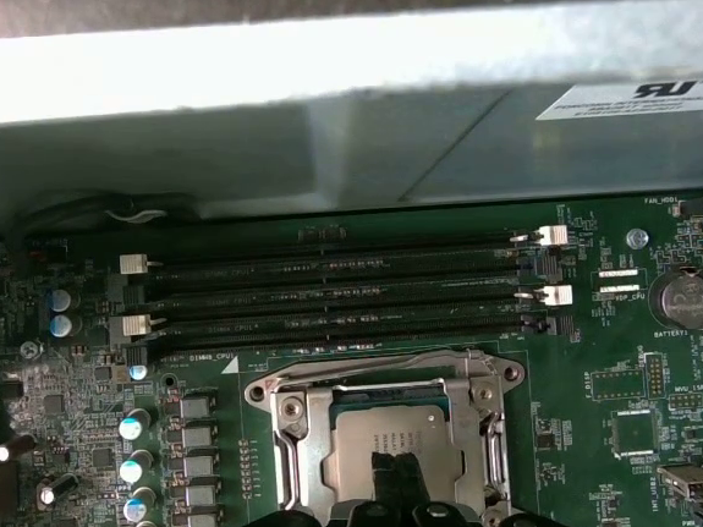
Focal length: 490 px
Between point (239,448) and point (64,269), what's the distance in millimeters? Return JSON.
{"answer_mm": 92}
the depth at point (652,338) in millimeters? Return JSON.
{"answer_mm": 185}
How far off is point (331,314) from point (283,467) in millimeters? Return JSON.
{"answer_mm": 57}
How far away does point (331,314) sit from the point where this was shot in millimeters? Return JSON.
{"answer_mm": 176}
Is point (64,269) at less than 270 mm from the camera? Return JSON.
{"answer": true}
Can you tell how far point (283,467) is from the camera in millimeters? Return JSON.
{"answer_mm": 173}
